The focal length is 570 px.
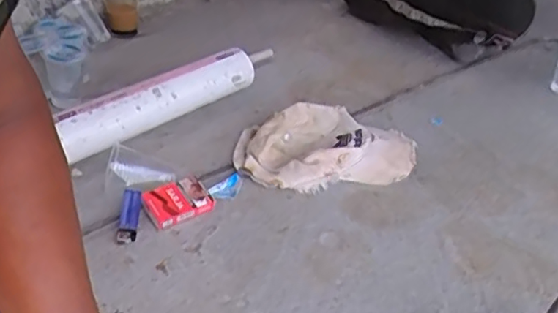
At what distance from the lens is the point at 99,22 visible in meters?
1.252

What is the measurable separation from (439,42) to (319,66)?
308 millimetres

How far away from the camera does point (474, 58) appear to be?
4.668ft

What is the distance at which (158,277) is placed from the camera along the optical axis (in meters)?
0.714

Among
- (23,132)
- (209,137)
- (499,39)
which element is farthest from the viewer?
(499,39)

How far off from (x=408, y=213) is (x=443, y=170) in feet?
0.536

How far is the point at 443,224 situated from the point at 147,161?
45.9 cm

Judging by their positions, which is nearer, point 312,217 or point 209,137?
point 312,217

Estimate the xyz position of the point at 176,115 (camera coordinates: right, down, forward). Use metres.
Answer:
(-0.178, -0.072, 0.988)

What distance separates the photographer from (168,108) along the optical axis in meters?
0.965

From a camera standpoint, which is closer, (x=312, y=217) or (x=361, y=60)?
(x=312, y=217)

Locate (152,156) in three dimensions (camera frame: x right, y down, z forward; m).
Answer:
(-0.200, 0.001, 0.901)

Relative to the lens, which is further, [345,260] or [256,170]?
[256,170]

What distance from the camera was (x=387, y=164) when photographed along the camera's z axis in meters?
0.953

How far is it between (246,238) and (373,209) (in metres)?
0.210

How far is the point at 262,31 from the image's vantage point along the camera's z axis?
4.910ft

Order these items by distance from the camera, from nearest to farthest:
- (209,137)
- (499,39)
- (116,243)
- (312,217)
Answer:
(116,243) < (312,217) < (209,137) < (499,39)

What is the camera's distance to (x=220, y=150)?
0.953 metres

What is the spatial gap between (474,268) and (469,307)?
0.089 m

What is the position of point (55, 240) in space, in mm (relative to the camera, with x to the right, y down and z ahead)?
(-152, 57, 387)

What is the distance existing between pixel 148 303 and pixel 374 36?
0.962 metres

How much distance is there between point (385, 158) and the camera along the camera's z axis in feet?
3.146

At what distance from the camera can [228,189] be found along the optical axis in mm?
866
